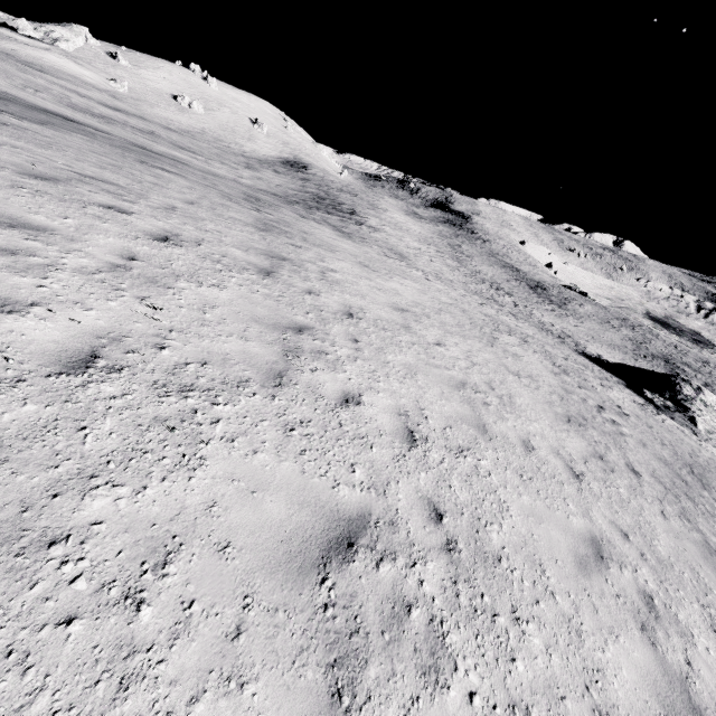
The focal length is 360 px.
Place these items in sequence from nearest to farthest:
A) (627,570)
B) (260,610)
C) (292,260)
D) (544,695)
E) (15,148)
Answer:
(260,610) → (544,695) → (627,570) → (15,148) → (292,260)

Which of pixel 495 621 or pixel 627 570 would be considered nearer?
pixel 495 621

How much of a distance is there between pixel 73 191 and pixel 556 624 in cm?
980

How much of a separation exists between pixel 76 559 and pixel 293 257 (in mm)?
9387

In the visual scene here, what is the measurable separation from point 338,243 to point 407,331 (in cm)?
911

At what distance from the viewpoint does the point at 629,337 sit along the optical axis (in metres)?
52.0

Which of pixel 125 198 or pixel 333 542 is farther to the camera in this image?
pixel 125 198

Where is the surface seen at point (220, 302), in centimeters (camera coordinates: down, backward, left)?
(-94, -608, 233)

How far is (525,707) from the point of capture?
2873 mm

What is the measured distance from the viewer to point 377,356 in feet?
24.5

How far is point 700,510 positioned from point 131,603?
1234 centimetres

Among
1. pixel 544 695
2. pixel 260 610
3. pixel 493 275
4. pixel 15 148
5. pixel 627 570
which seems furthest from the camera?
pixel 493 275

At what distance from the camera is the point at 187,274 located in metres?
6.25

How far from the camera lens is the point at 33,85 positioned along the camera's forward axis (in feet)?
102

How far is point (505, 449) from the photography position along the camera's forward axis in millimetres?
6676

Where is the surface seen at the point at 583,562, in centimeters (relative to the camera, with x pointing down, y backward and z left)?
(278, -487, -307)

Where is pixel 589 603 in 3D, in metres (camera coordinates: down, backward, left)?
(2.91, -4.24, -2.74)

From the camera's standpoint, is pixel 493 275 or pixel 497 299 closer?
pixel 497 299

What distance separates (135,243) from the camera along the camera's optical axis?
20.3ft

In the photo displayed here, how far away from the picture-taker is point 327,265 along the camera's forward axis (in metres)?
11.9

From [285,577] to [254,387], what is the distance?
2.37m

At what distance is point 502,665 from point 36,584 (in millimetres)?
3539

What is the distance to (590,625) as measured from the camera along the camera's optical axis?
3949mm
